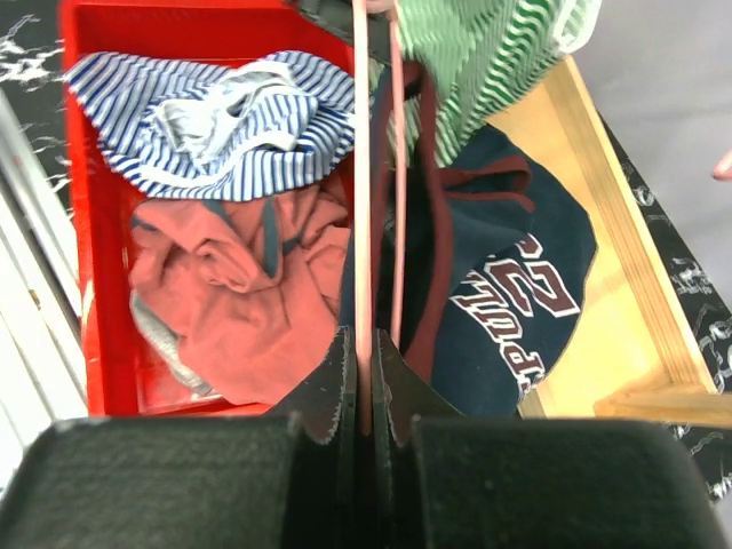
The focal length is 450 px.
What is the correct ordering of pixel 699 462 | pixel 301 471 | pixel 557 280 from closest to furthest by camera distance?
pixel 301 471 → pixel 557 280 → pixel 699 462

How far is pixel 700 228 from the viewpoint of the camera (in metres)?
0.624

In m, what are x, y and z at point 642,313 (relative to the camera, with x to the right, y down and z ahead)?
(0.365, 0.046, 0.596)

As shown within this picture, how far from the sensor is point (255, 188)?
0.410m

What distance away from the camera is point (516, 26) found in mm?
339

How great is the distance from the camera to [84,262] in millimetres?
385

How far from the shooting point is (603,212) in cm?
61.1

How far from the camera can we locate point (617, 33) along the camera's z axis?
596mm

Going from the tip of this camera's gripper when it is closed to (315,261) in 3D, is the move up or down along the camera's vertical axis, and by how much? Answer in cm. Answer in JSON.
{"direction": "up", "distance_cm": 3.5}

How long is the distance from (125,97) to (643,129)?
2.153 feet

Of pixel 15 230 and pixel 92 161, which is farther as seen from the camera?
pixel 15 230

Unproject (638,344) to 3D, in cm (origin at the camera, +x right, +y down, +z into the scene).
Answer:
(35.4, 8.6, 58.5)

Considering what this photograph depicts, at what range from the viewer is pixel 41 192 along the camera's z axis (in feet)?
1.518

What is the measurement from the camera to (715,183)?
1.901 feet

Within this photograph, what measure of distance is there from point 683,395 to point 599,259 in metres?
0.201

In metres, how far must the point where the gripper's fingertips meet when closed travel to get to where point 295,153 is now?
0.290

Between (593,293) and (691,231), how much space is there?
19.7cm

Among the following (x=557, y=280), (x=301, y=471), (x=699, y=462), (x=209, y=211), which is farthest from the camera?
(x=699, y=462)

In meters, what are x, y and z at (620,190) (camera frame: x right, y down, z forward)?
(0.326, -0.116, 0.580)

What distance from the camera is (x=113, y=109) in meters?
0.430

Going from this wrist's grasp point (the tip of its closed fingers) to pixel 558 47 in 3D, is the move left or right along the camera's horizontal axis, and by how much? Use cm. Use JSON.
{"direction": "right", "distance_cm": 13.7}

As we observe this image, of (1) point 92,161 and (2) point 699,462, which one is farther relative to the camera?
(2) point 699,462

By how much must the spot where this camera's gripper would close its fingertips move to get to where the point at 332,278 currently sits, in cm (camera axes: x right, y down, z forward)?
(-3.1, -2.0, 24.0)

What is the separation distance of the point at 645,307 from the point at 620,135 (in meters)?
0.261

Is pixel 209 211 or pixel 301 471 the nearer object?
pixel 301 471

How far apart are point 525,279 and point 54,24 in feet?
1.939

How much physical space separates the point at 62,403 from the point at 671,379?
27.81 inches
